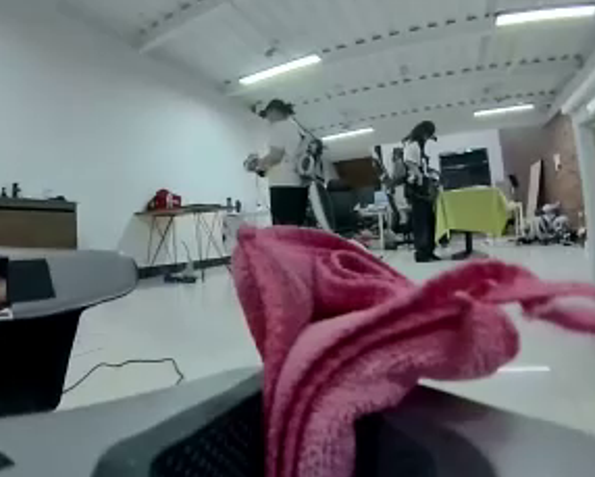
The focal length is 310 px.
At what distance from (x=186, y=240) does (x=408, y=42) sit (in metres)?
3.864

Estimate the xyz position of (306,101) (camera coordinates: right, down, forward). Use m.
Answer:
(0.175, -2.544, 5.488)

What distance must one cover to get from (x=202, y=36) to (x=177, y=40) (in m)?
0.332

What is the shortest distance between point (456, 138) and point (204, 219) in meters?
5.174

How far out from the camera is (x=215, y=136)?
14.858ft

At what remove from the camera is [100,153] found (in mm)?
2906

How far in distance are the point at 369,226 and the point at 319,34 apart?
3831 millimetres

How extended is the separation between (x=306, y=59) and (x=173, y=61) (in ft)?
6.133

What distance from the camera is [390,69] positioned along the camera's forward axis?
4.432 metres

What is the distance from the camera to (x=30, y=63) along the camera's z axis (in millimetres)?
2130

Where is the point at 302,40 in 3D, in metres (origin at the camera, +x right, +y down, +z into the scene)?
(0.067, -2.576, 3.643)

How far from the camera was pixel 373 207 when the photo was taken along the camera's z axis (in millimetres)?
5820

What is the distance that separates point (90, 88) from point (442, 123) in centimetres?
609.5

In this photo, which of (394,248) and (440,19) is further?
(394,248)

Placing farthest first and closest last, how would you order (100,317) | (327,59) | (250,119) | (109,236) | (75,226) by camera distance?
(250,119) → (327,59) → (109,236) → (75,226) → (100,317)

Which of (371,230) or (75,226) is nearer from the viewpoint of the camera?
(75,226)

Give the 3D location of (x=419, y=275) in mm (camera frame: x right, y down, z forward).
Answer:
(1021, 324, 2546)

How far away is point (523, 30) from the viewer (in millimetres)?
3106

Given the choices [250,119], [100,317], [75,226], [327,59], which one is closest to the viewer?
[100,317]

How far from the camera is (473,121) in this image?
18.370ft

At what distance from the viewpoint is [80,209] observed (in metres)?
2.722

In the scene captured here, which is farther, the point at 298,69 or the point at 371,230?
the point at 371,230

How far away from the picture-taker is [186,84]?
3990 millimetres
